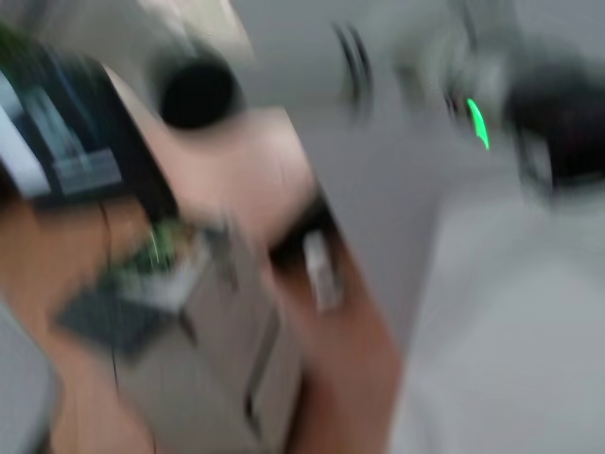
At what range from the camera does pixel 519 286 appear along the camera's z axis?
602 mm

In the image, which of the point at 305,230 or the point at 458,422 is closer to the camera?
the point at 458,422

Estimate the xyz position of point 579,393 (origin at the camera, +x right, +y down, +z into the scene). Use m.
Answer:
(0.222, 0.136, 0.476)

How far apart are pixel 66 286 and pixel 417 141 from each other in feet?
7.288

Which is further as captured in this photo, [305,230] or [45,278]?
[45,278]

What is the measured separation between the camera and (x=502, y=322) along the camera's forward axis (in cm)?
57.0

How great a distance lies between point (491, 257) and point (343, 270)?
124.0 cm

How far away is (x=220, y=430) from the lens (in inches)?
50.22

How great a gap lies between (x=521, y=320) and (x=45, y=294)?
244.6 cm

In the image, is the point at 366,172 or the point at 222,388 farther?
the point at 222,388

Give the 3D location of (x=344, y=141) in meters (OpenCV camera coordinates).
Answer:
(0.046, -0.113, 0.738)

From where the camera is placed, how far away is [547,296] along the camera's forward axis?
57.5cm

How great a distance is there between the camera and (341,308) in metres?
1.728

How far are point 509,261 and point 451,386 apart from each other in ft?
0.594

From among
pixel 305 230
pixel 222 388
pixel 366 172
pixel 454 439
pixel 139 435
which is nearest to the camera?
pixel 454 439

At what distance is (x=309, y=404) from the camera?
1478 millimetres

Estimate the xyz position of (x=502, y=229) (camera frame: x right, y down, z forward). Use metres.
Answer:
(0.232, 0.001, 0.689)

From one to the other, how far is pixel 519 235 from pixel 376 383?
87.8 centimetres

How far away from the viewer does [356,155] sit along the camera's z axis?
2.459 feet

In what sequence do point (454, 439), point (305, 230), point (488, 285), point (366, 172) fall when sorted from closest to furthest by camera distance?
point (454, 439) → point (488, 285) → point (366, 172) → point (305, 230)

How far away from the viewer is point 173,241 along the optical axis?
53.94 inches

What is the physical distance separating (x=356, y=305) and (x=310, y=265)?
0.624 ft

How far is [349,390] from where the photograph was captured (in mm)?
1469
